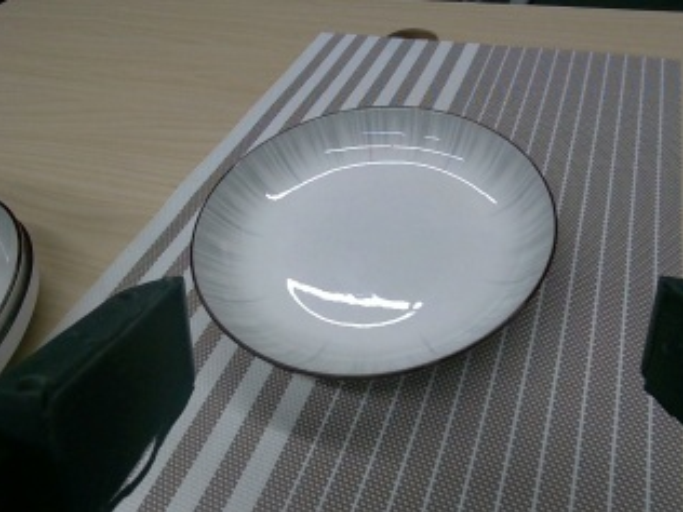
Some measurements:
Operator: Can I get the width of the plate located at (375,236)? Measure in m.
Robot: 0.177 metres
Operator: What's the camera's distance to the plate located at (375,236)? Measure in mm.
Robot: 270 millimetres
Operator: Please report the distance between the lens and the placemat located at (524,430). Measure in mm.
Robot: 193 millimetres
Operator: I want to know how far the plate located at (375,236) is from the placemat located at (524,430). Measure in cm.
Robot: 12.9 centimetres
